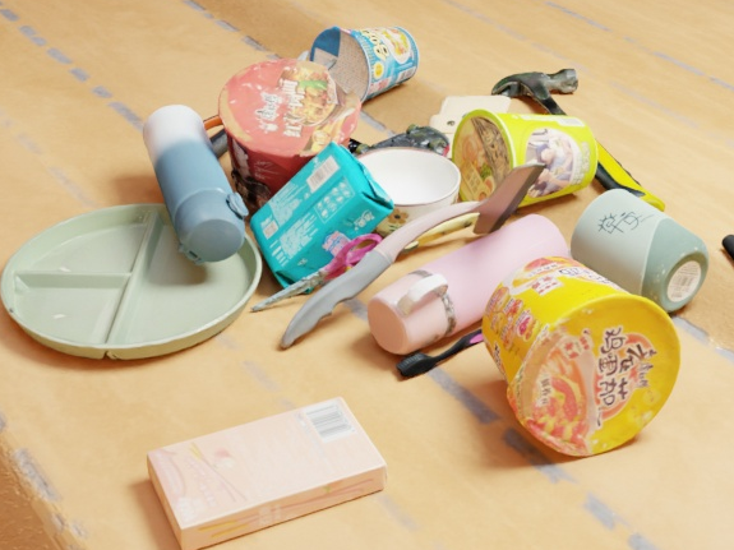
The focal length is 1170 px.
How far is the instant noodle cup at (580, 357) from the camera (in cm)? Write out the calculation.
Edge pixels: (576, 261), (576, 457)
True size ≈ 15.5 cm
Apparent size = 457 − 261 = 196 px
Depth = focal length × true size ÷ apparent size = 1170 × 15.5 ÷ 196 = 92.5 cm
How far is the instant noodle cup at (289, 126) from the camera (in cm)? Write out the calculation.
Edge pixels: (233, 186), (356, 94)
True size ≈ 15.3 cm
Apparent size = √((356 − 233)² + (186 − 94)²) = 154 px
Depth = focal length × true size ÷ apparent size = 1170 × 15.3 ÷ 154 = 116.2 cm
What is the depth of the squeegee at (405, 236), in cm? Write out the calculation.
Edge pixels: (294, 315), (538, 177)
True size ≈ 24.6 cm
Apparent size = √((538 − 294)² + (315 − 177)²) = 280 px
Depth = focal length × true size ÷ apparent size = 1170 × 24.6 ÷ 280 = 102.8 cm
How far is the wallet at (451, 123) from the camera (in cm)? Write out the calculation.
Edge pixels: (449, 150), (511, 100)
True size ≈ 9.0 cm
Apparent size = √((511 − 449)² + (150 − 100)²) = 80 px
Depth = focal length × true size ÷ apparent size = 1170 × 9.0 ÷ 80 = 131.6 cm
